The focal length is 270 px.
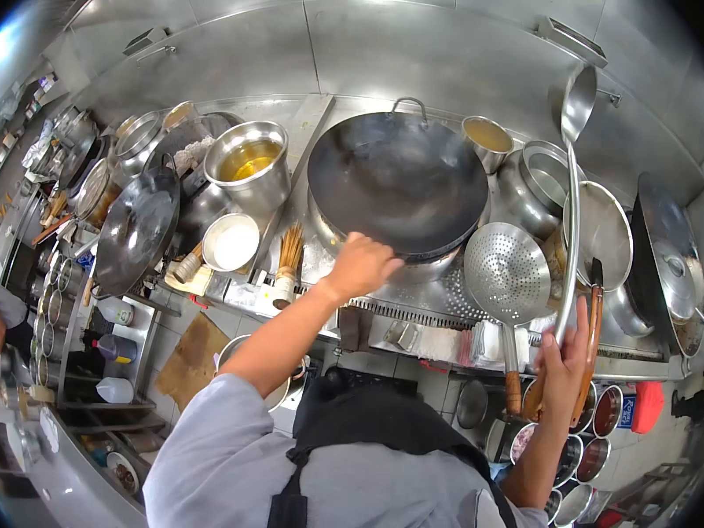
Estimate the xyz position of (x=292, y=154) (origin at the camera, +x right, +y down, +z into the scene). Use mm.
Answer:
(-203, -380, 867)

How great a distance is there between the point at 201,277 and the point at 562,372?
2.796 ft

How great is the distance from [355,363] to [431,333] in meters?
0.827

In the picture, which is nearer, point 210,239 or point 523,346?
point 523,346

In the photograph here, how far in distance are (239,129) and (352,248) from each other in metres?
0.512

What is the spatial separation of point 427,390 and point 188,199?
139.5 cm

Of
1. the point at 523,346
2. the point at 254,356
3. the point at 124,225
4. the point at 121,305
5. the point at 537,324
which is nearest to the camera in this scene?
the point at 254,356

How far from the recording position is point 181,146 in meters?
0.937

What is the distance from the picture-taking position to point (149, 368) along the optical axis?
53.44 inches

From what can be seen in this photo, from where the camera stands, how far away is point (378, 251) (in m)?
0.466

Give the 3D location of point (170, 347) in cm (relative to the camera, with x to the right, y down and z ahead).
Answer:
(-118.9, 54.6, 142.5)

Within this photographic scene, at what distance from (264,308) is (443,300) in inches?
18.92

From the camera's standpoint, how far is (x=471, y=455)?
0.253 metres

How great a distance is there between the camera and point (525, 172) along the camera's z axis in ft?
2.309

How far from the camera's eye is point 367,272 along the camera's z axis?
44.8 cm

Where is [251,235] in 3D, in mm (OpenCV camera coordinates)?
(-268, -76, 686)

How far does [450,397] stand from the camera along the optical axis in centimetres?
126.0

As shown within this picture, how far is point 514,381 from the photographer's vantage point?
45.2cm

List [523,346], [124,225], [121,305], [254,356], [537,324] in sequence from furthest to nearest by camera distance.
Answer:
[121,305] > [124,225] > [537,324] > [523,346] > [254,356]

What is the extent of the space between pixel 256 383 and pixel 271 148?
63.7 cm

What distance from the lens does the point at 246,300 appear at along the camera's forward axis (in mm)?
682

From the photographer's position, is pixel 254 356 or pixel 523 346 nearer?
pixel 254 356
